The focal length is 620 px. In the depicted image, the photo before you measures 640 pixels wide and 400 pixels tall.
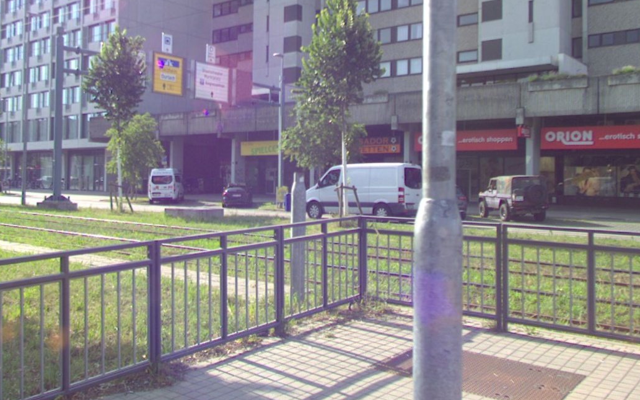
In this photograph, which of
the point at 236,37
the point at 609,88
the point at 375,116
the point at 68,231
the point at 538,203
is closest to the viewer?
the point at 68,231

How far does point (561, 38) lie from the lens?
4245 centimetres

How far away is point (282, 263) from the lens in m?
10.7

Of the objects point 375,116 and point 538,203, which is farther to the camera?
point 375,116

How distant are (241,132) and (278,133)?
3362 mm

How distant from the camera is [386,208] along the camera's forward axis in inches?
966

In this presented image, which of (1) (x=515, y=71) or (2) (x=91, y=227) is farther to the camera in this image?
(1) (x=515, y=71)

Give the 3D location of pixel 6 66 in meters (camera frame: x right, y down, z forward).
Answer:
(-36.59, -15.03, 67.80)

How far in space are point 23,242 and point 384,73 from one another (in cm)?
1100

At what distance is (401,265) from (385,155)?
94.4 feet

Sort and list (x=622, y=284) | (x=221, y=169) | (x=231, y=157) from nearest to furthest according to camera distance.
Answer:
(x=622, y=284), (x=231, y=157), (x=221, y=169)

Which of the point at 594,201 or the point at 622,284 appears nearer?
the point at 622,284

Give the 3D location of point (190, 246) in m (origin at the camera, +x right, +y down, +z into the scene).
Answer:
(-2.78, 0.97, 13.06)

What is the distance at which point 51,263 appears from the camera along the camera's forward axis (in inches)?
372

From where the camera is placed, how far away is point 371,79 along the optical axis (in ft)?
60.0

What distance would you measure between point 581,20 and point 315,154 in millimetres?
22494

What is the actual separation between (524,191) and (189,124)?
90.9 feet

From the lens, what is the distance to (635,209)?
3670 cm

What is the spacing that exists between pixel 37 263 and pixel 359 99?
35.6ft

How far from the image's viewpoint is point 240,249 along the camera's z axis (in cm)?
1258

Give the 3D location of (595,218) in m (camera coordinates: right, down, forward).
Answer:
(13.13, 0.81, 31.69)

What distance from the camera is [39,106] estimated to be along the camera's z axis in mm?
62703

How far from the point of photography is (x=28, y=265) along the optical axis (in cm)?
934
